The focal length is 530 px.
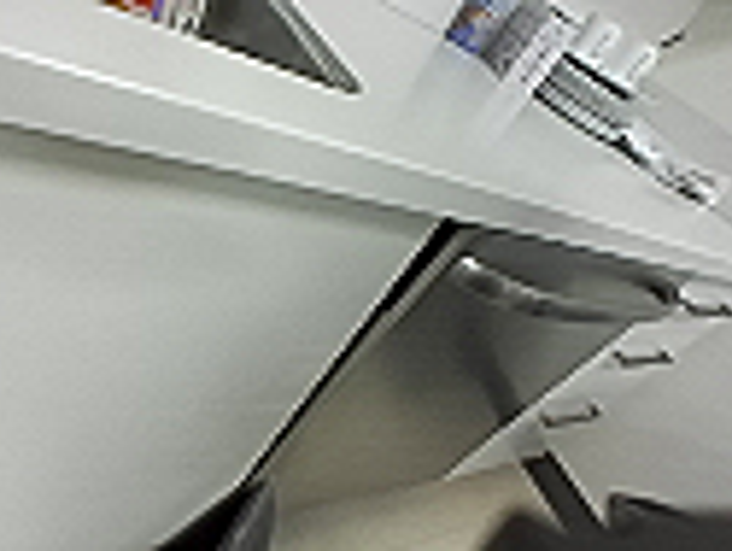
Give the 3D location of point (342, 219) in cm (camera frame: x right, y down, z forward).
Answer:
(-2.2, -5.1, 48.3)

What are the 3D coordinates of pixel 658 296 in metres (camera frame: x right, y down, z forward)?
(0.499, 0.035, 0.930)

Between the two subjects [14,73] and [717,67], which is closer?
[14,73]

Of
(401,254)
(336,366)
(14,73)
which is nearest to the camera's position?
(14,73)

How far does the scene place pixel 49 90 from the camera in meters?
0.263

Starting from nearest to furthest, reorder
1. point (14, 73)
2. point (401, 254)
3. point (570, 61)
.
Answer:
point (14, 73)
point (401, 254)
point (570, 61)

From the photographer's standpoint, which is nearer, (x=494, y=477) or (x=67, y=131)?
(x=67, y=131)

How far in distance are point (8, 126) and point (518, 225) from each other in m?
0.439

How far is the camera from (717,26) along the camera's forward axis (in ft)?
4.523

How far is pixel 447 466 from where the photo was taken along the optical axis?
1283mm

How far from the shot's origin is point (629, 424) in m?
1.467

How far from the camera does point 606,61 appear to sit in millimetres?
1166

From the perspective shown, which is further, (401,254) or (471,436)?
(471,436)

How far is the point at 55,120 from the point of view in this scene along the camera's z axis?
27.4 centimetres

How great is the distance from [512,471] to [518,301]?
1.211 m

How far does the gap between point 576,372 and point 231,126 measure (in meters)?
1.010

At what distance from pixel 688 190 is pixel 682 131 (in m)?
0.239

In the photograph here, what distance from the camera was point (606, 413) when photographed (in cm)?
150.8

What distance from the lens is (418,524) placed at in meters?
1.309

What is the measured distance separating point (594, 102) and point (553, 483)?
1068 millimetres

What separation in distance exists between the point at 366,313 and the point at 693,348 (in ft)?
3.699

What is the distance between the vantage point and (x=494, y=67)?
3.731ft

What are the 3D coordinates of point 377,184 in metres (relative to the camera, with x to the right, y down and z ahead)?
(0.009, -0.073, 0.425)
